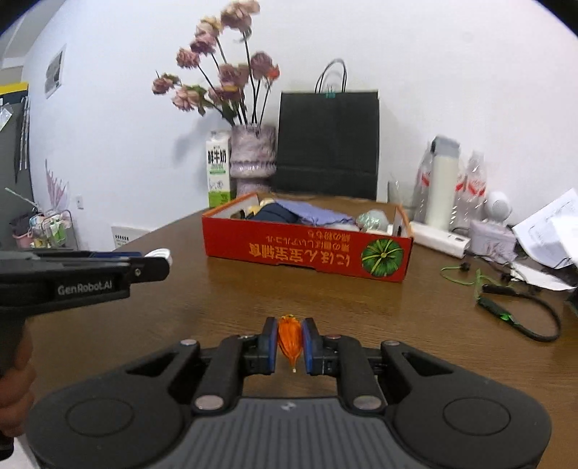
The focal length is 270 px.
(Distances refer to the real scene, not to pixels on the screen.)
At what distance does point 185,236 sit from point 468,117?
0.769 metres

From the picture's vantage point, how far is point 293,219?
496 mm

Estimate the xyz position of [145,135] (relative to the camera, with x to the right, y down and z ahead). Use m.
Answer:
(-0.591, -0.510, 0.900)

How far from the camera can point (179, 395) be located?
2.56 inches

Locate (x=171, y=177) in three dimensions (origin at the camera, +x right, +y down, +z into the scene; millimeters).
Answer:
(-459, -320, 930)

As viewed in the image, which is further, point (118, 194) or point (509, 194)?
point (118, 194)

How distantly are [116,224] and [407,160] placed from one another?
4.353 ft

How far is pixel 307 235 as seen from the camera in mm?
375

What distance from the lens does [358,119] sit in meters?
0.544

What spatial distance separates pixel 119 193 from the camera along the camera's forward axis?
1077 millimetres

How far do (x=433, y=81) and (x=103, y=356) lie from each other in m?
0.859

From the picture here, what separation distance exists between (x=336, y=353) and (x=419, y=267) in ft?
1.247

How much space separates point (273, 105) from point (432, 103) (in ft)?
1.483

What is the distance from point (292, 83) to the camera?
650 mm

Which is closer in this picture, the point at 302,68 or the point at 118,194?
the point at 302,68

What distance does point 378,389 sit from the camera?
6.1 centimetres

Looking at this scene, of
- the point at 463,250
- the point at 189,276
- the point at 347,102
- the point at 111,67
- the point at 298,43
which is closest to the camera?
the point at 189,276

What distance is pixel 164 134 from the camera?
867 mm

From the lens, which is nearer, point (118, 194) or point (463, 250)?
point (463, 250)

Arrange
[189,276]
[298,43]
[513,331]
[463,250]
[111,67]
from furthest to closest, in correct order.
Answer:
[111,67] > [298,43] > [463,250] > [189,276] > [513,331]

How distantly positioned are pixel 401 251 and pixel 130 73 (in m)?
1.257

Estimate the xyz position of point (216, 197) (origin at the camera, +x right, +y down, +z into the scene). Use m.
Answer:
(-0.219, -0.186, 0.768)

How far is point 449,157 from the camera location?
46.8 cm
